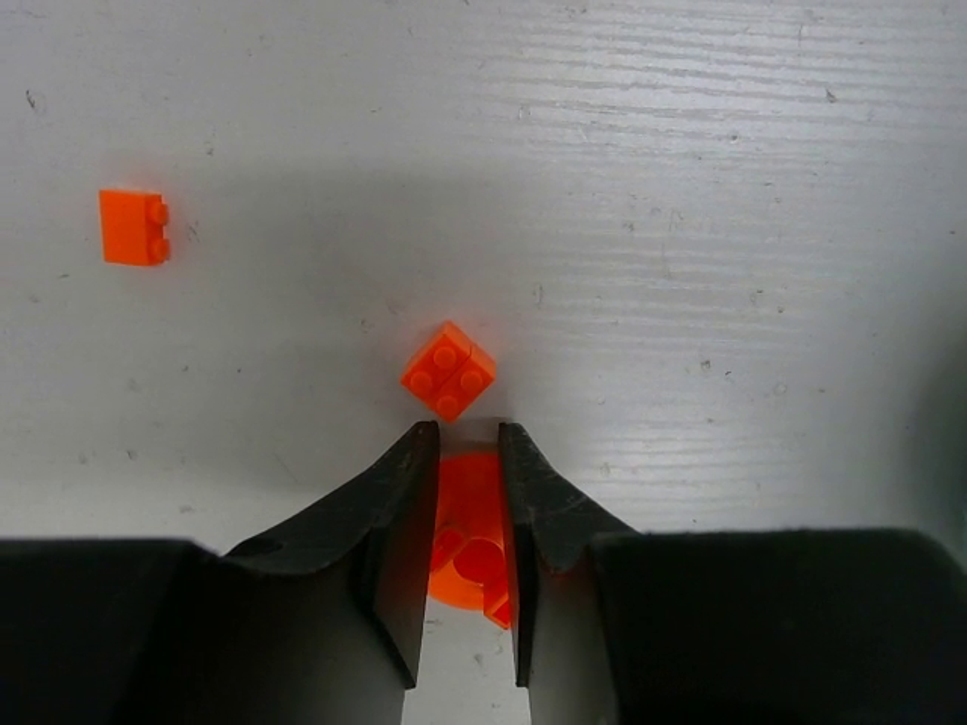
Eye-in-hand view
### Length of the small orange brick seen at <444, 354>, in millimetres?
18 millimetres

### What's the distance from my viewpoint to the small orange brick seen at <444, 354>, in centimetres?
13.3 centimetres

